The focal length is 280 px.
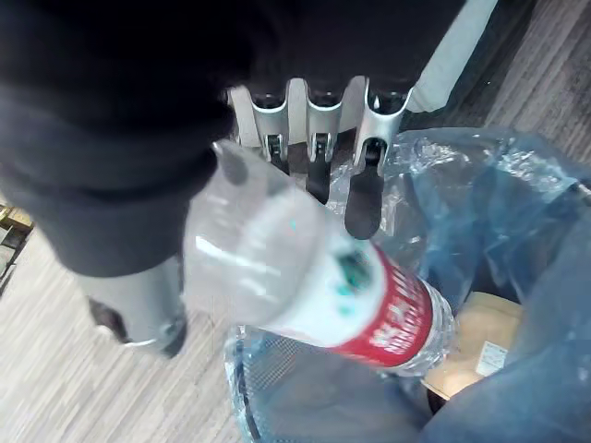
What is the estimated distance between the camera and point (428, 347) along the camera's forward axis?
6.13 inches

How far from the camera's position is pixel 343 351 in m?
0.129

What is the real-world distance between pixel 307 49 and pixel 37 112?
0.163ft

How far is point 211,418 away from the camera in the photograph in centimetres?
59.0

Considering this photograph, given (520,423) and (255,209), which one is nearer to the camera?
(255,209)

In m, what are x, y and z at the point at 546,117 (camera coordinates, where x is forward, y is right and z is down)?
(0.412, 0.385, -0.170)

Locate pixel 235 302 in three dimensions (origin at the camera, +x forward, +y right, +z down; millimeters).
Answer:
(91, -17, 23)

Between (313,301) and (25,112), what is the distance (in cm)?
8.9

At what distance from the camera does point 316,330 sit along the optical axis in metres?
0.112

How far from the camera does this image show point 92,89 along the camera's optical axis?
3.9 cm

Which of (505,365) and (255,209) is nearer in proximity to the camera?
(255,209)

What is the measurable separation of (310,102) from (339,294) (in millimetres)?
91

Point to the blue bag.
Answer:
(502, 198)

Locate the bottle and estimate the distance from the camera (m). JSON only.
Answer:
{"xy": [319, 287], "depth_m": 0.101}

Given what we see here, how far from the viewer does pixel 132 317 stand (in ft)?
0.225

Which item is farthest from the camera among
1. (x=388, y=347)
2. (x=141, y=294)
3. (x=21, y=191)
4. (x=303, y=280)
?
(x=388, y=347)

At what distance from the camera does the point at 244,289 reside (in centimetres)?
8.9

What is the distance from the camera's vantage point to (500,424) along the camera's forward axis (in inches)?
6.04

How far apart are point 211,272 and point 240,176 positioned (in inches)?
1.23
